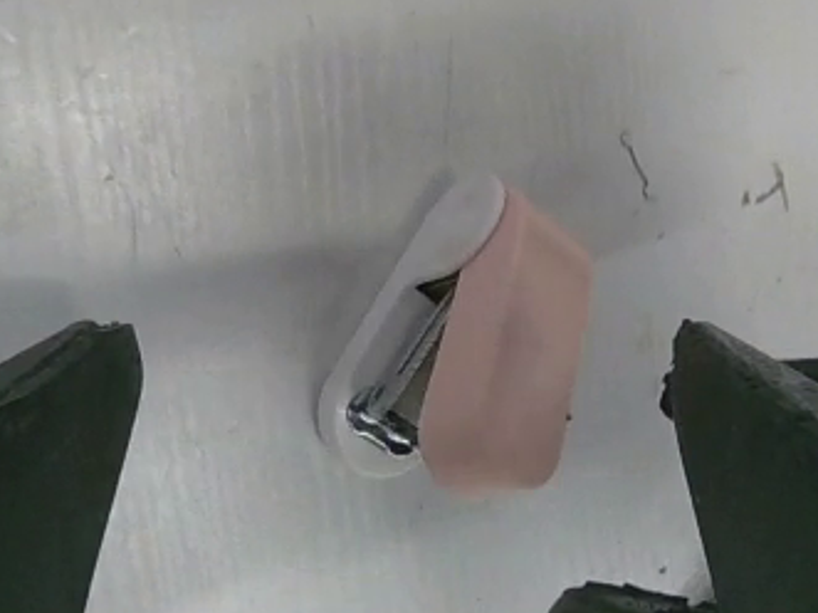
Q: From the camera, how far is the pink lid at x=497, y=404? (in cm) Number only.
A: 18.1
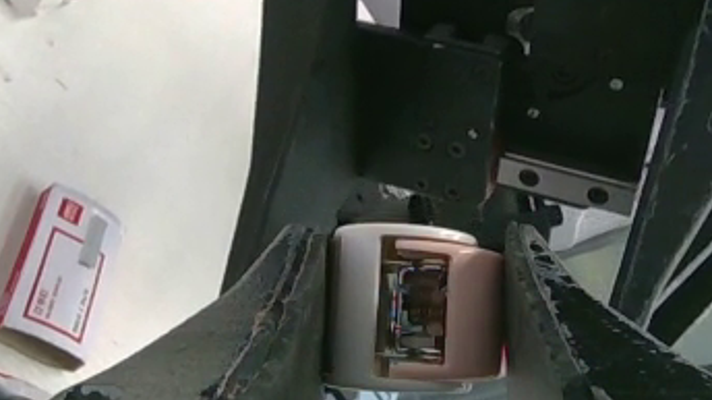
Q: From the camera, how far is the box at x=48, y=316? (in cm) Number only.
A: 31.2
